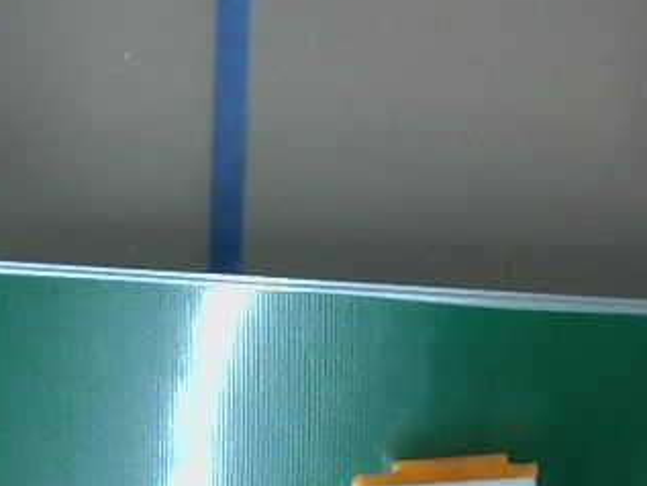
Query: Which is the closer of the two, the spot at pixel (309, 421) or the spot at pixel (366, 221)?
Result: spot at pixel (309, 421)
Query: Which sits closer to the camera, the spot at pixel (150, 354) or the spot at pixel (250, 3), in this frame?
Result: spot at pixel (150, 354)
Query: Which is closer to where the photo was taken from, the spot at pixel (505, 421) or the spot at pixel (217, 150)?
Result: spot at pixel (505, 421)
Query: Need depth of the spot at pixel (350, 382) from the camera. Give it in inches. Digits only.
Result: 7.8
Query: Length of the straight line joining the spot at pixel (366, 221) and the spot at pixel (250, 3)? Give it in inches. Digits only.
Result: 2.8
